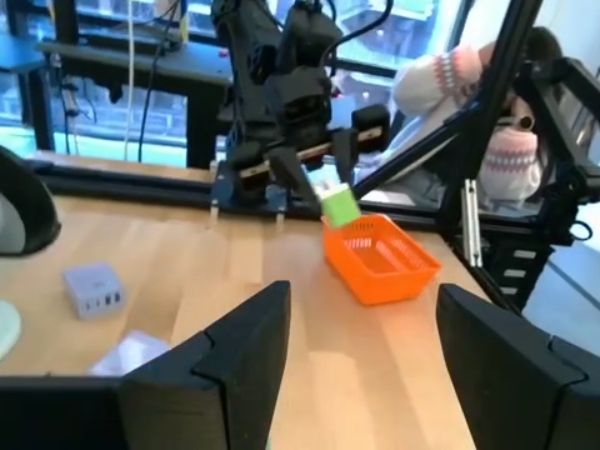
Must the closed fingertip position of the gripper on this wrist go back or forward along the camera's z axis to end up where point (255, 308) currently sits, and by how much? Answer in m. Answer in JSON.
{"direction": "back", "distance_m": 0.021}

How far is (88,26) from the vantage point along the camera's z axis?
1.065m

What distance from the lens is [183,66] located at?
1.006m

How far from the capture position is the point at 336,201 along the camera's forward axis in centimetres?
40.4

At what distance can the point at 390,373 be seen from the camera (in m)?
0.414

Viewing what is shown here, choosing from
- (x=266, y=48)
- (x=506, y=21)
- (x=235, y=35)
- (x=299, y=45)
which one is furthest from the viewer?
(x=235, y=35)

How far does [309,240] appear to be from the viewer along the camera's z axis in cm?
64.0

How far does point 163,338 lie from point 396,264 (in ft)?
1.099

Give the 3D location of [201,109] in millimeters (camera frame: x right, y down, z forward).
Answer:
(-237, -281, 1002)

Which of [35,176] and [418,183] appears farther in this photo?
[418,183]

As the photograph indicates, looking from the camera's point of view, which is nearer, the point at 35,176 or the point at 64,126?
the point at 35,176

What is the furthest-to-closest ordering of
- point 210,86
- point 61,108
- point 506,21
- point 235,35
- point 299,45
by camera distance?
point 61,108
point 210,86
point 235,35
point 506,21
point 299,45

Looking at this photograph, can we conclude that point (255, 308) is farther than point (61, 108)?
No

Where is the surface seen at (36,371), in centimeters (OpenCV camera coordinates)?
(-22.6, 12.6, 35.8)

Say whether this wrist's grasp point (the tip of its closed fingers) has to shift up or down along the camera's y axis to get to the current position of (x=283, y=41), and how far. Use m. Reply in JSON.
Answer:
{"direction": "up", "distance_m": 0.225}

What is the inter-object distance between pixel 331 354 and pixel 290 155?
0.216 m

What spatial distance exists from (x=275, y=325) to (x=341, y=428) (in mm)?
308

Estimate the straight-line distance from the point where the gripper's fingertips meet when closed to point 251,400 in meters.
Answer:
0.045

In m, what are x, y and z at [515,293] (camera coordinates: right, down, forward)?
(0.446, 0.141, 0.807)

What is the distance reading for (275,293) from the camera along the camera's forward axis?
0.317 feet

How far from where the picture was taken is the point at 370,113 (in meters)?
0.445

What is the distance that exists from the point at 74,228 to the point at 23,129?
3052mm

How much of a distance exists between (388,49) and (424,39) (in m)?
0.314

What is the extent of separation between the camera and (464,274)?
2.048 feet

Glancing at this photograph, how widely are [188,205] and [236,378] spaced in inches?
24.92

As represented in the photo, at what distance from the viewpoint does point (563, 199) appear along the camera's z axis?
0.742m

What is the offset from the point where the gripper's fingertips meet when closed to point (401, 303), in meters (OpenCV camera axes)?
(0.119, 0.084, 0.421)
